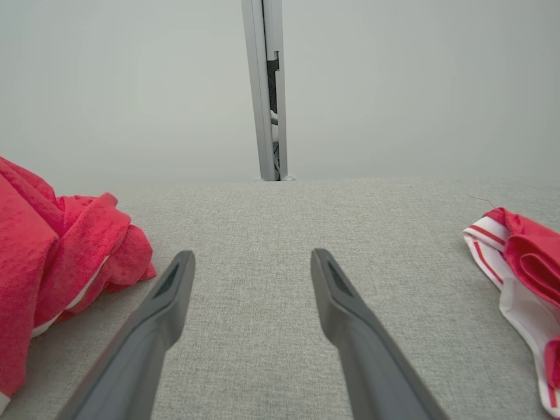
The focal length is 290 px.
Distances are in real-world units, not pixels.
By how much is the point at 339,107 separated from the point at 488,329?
0.530 meters

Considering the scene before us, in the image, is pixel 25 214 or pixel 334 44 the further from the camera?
pixel 334 44

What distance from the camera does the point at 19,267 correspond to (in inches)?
4.96

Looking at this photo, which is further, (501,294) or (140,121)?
(140,121)

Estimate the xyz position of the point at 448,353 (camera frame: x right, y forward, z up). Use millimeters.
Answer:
(100, 174, -85)

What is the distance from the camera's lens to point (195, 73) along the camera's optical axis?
1.951 feet

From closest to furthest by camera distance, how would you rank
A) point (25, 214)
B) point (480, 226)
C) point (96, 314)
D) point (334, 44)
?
point (25, 214) < point (96, 314) < point (480, 226) < point (334, 44)

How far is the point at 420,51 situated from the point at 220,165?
0.458 metres

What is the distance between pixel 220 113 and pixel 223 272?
488 mm

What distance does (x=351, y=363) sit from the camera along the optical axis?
0.237 ft

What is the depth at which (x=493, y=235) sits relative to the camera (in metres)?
0.240

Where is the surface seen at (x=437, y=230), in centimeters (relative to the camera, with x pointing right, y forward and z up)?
(14.4, 28.2, -1.9)

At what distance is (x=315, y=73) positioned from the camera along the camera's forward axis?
60.1 cm

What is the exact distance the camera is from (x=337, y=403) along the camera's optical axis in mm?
148

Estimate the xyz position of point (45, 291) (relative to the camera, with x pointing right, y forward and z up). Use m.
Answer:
(-0.131, 0.142, -0.045)

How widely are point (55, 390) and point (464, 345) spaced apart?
251mm

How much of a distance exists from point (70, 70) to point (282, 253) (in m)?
0.662

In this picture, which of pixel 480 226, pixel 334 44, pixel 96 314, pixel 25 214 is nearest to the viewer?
pixel 25 214

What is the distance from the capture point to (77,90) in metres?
0.611

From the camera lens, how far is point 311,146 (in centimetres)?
67.7

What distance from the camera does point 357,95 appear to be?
619mm

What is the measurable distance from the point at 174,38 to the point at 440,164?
0.614 meters
